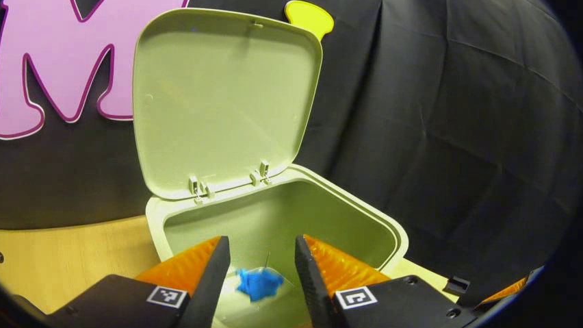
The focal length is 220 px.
Q1. How far does the surface at (223, 106) lie from the point of view of this shot, in cm? Return JSON.
A1. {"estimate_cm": 18.9}

Q2. What's the range from the camera to the surface at (172, 261), in cm? Return JSON.
A2. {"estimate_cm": 9.5}

Q3. Say the depth of the surface at (300, 96). I need it in cm. Return JSON.
A3. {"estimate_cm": 24.7}

Q4. Depth reading at the surface at (389, 82), in cm? Return JSON.
A4. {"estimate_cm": 68.8}

Q5. Along the viewing direction, how far away is the surface at (279, 197), in cm? Return JSON.
A5. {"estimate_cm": 29.5}

Q6. the depth at the surface at (331, 196), in cm? Return JSON.
A6. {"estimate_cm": 24.9}

Q7. Give me the depth of the surface at (350, 237). I need it in cm. Return JSON.
A7. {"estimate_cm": 24.3}

Q8. Estimate the distance that separates the surface at (300, 96) and the surface at (350, 237). I need it in cm. Return JSON.
A8. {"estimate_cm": 19.9}

